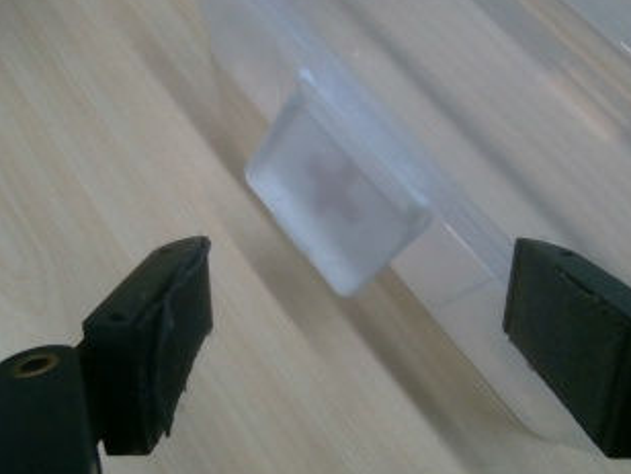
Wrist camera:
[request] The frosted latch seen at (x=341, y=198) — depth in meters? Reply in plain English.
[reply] Relative to the camera, the frosted latch seen at (x=341, y=198) sits at a depth of 0.165 m.
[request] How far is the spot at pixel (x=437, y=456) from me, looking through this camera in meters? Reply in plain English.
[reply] In this image, the depth of the spot at pixel (x=437, y=456) is roughly 0.201 m.
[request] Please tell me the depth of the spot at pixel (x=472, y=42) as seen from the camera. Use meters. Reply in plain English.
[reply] By my estimate, the spot at pixel (x=472, y=42) is 0.271 m from the camera.
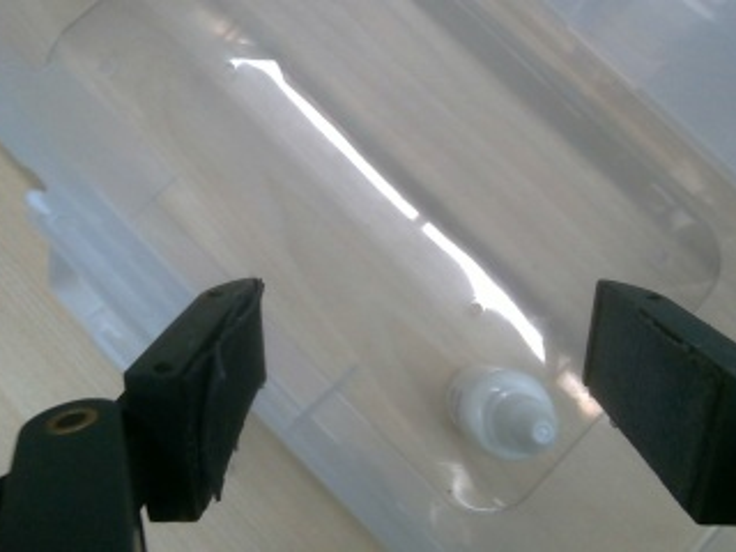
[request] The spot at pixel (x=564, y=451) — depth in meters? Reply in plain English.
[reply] Relative to the camera, the spot at pixel (x=564, y=451) sits at a depth of 0.215 m.
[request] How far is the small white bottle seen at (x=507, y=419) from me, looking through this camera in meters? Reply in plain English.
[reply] In this image, the depth of the small white bottle seen at (x=507, y=419) is roughly 0.216 m.
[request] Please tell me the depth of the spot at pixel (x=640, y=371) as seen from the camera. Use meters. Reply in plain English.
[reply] By my estimate, the spot at pixel (x=640, y=371) is 0.085 m from the camera.
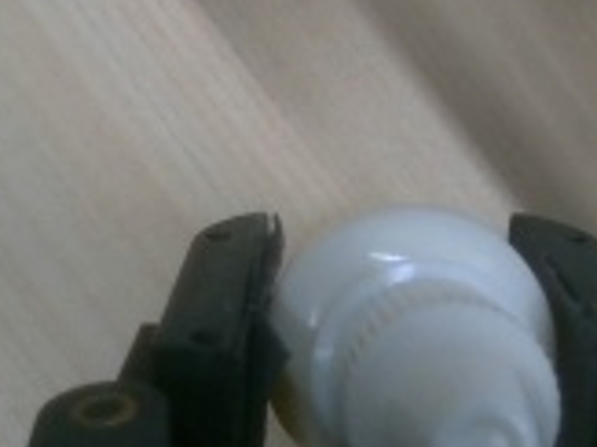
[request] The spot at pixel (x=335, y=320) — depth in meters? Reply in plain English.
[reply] Relative to the camera, the spot at pixel (x=335, y=320) sits at a depth of 0.080 m.
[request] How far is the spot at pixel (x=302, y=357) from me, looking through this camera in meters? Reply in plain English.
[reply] In this image, the depth of the spot at pixel (x=302, y=357) is roughly 0.082 m.
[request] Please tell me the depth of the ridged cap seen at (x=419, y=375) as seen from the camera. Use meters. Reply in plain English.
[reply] By my estimate, the ridged cap seen at (x=419, y=375) is 0.070 m from the camera.
